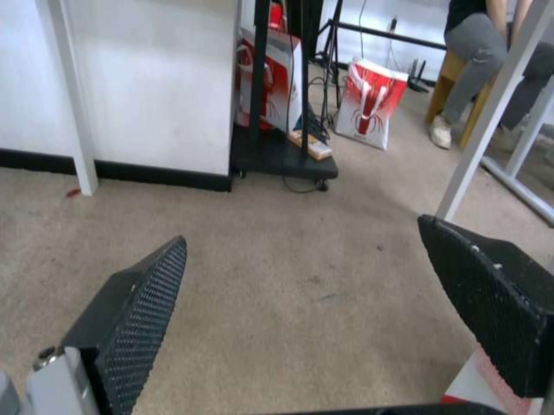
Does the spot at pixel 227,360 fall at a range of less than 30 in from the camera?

yes

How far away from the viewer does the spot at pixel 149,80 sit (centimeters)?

81.2 cm

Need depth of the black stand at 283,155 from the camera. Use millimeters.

1086 mm

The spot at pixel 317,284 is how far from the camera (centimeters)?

76.3 cm

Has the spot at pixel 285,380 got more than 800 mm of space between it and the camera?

no

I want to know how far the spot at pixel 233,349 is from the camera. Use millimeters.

594 mm

